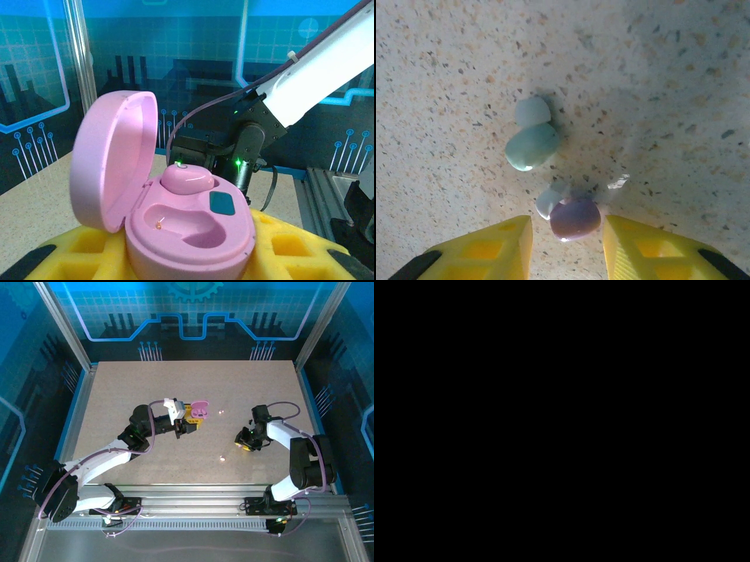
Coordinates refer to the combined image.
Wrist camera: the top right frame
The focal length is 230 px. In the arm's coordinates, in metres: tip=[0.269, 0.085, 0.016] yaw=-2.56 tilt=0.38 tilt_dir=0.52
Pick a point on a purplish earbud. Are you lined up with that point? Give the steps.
Purplish earbud: at (576, 219)
Spot straight below the gripper: (567, 227)
Offset right in the picture ≈ 0.004 m
Offset up in the picture ≈ 0.008 m
Picture right, in the arm's axes = (cos(yaw), sin(yaw)) = (cos(-2.56), sin(-2.56)) = (-0.836, -0.549)
Picture up, in the arm's axes = (-sin(yaw), cos(yaw)) = (0.549, -0.836)
Move = offset right × picture right + offset up × picture up = 0.004 × (-0.836, -0.549) + 0.008 × (0.549, -0.836) = (0.001, -0.009) m
Goal = tip + move = (0.269, 0.085) + (0.001, -0.009) = (0.270, 0.076) m
Length of the move = √(0.001² + (-0.009)²) = 0.009 m
Lined up (within 0.02 m)? 0.009 < 0.02, so yes
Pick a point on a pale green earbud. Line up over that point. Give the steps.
Pale green earbud: at (531, 146)
Spot straight below the gripper: (567, 227)
Offset right in the picture ≈ -0.010 m
Offset up in the picture ≈ 0.037 m
Picture right, in the arm's axes = (cos(yaw), sin(yaw)) = (cos(-2.56), sin(-2.56)) = (-0.836, -0.549)
Picture up, in the arm's axes = (-sin(yaw), cos(yaw)) = (0.549, -0.836)
Move = offset right × picture right + offset up × picture up = -0.010 × (-0.836, -0.549) + 0.037 × (0.549, -0.836) = (0.029, -0.025) m
Goal = tip + move = (0.269, 0.085) + (0.029, -0.025) = (0.298, 0.060) m
Length of the move = √(0.029² + (-0.025)²) = 0.038 m
Lined up to begin with (within 0.02 m)? 0.038 ≥ 0.02, so no
